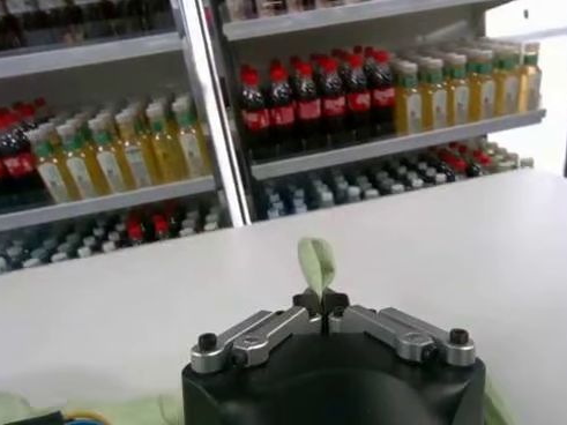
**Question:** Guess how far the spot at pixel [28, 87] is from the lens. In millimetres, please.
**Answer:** ~1233 millimetres

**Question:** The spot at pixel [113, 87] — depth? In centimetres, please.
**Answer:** ~126.6 centimetres

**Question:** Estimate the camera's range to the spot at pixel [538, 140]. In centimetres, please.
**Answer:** ~169.2 centimetres

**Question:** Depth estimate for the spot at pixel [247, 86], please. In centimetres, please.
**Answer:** ~99.4 centimetres

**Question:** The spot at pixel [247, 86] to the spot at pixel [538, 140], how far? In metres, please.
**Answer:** ~1.457 metres

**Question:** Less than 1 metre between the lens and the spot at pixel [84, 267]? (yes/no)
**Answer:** yes

